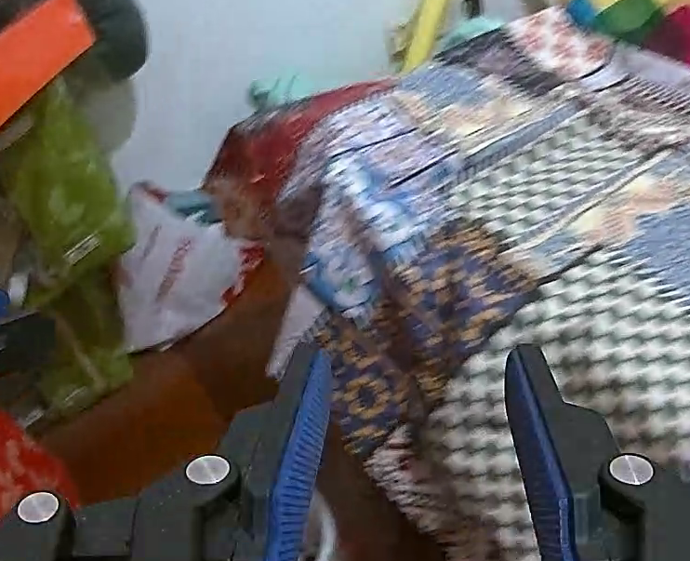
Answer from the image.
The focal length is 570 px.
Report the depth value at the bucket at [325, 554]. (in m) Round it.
0.60 m
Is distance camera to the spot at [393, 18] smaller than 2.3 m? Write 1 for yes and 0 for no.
1
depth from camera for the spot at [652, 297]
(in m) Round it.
0.41 m
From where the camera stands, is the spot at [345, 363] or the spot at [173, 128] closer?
the spot at [345, 363]
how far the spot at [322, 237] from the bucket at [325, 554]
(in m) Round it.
0.36 m
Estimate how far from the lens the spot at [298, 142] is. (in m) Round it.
0.63 m
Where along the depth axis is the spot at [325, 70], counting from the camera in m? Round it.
1.35 m
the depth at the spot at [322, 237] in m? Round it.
0.54 m
